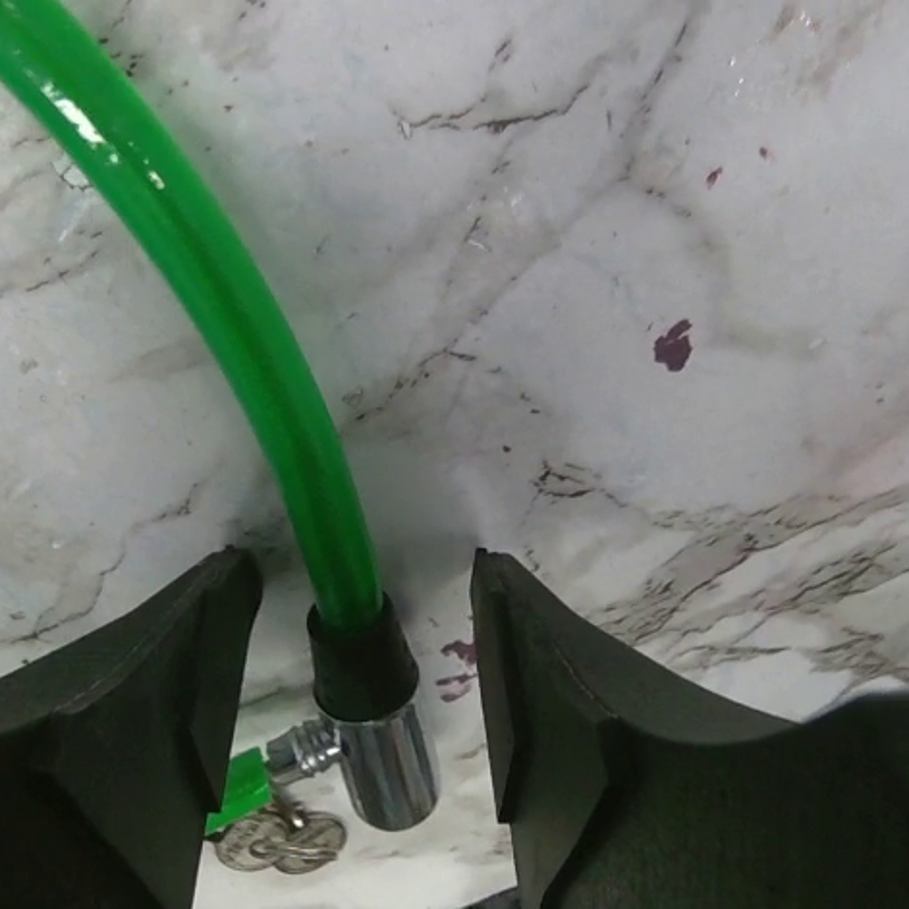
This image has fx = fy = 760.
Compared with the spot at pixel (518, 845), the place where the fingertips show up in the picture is higher.
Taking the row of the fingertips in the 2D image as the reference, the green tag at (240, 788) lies below it.
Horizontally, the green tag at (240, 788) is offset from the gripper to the left.
